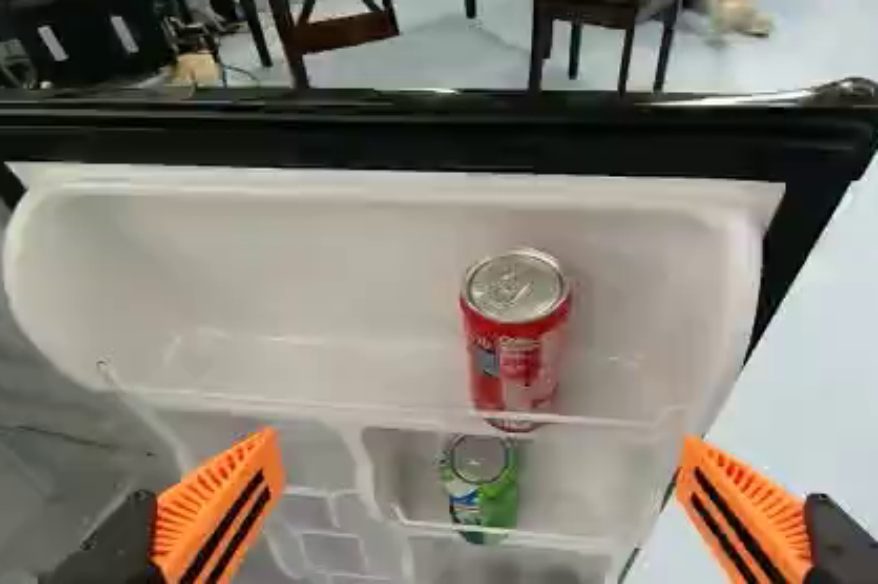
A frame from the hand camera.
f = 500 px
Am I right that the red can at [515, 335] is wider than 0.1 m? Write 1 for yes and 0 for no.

0

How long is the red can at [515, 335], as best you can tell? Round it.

Maybe 0.09 m.

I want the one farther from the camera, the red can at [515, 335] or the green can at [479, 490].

The green can lies farther out.

